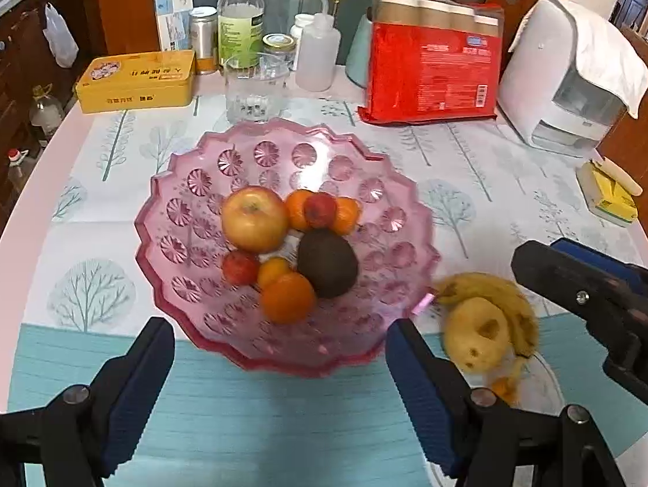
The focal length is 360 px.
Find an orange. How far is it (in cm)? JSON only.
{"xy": [288, 297], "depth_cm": 29.0}
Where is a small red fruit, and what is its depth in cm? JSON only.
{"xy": [241, 268], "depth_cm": 32.1}
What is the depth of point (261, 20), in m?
0.488
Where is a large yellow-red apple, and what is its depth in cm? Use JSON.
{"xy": [255, 219], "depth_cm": 32.4}
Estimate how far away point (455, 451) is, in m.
0.061
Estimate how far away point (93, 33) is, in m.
1.640
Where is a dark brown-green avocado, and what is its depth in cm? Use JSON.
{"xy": [327, 264], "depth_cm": 30.7}
